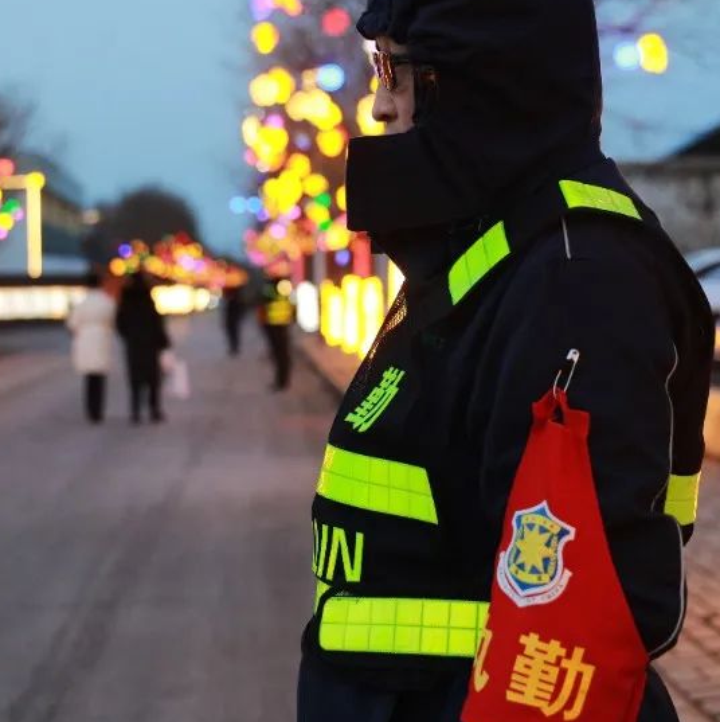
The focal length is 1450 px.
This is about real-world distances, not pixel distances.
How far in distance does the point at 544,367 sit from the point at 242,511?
926 centimetres

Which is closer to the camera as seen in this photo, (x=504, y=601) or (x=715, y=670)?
(x=504, y=601)

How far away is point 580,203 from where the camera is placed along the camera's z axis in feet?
5.19

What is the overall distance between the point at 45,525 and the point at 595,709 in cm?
891

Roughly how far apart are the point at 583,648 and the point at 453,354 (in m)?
0.36

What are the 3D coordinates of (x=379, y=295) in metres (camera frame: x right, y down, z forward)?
(0.35, -1.19, 26.22)

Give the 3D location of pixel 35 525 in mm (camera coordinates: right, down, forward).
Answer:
(-2202, 1113, 10006)

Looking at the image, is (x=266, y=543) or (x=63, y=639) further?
(x=266, y=543)

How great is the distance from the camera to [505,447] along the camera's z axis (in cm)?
152

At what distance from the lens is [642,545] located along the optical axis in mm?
1491

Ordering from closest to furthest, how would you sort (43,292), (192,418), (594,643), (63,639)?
(594,643) → (63,639) → (192,418) → (43,292)

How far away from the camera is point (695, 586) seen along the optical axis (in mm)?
6940

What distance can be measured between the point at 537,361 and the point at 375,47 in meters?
0.55

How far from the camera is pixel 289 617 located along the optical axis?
7.27m

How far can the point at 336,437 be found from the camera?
1812 millimetres

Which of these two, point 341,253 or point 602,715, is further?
point 341,253

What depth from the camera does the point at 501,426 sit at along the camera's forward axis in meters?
1.52

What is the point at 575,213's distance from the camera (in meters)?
1.58

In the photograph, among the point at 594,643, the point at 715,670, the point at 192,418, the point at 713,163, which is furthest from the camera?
the point at 713,163

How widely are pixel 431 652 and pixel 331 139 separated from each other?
20912 mm

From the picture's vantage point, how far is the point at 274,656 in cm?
650

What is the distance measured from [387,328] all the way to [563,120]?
368mm

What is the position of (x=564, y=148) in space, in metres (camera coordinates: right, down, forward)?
(0.24, -0.25, 1.70)
